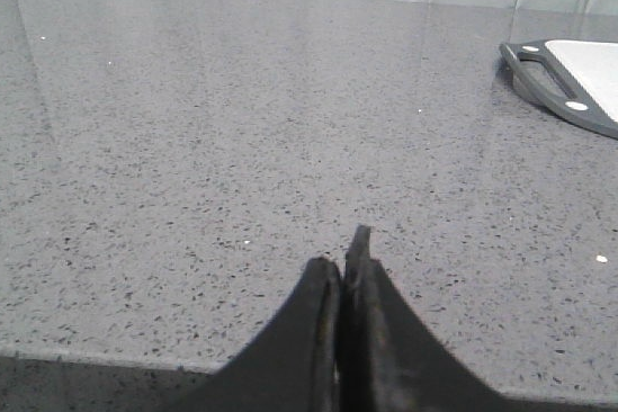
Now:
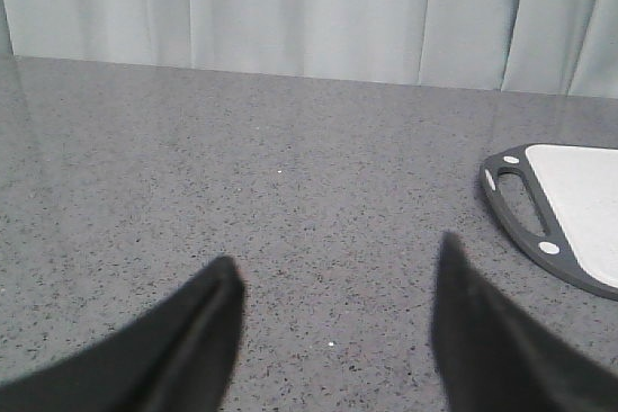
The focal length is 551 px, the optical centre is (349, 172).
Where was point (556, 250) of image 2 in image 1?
[584, 108]
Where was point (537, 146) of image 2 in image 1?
[557, 41]
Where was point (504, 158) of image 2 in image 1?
[524, 47]
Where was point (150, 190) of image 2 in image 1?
[150, 62]
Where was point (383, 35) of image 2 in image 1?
out of view
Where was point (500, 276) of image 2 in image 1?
[524, 130]
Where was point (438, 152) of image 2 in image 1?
[453, 46]
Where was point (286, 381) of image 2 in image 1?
[298, 193]
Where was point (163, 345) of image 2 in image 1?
on the gripper
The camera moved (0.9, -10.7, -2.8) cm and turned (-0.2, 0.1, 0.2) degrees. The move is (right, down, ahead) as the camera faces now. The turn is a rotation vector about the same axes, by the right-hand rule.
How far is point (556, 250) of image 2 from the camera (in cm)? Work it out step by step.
In image 1: (584, 108)
Lens distortion: small
Corrected for the turn = (584, 108) rotated by (0.2, -0.1, -0.2) degrees = (583, 105)
Disparity in y = 105 - 250 = -145 px
Pixels from centre = 105 - 172 = -67 px
Depth = (focal length * move down - pixels from centre * move ahead) / disparity = (551 * (-10.7) - (-67) * (-2.8)) / (-145) = (-5895.7 - 187.6) / (-145) = -6083.3 / (-145) = 42.0 cm
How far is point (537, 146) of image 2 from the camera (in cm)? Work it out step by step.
In image 1: (557, 41)
Lens distortion: small
Corrected for the turn = (557, 41) rotated by (0.2, -0.1, -0.2) degrees = (556, 38)
Disparity in y = 38 - 146 = -108 px
Pixels from centre = 38 - 172 = -134 px
Depth = (focal length * move down - pixels from centre * move ahead) / disparity = (551 * (-10.7) - (-134) * (-2.8)) / (-108) = (-5895.7 - 375.2) / (-108) = -6270.9 / (-108) = 58.1 cm
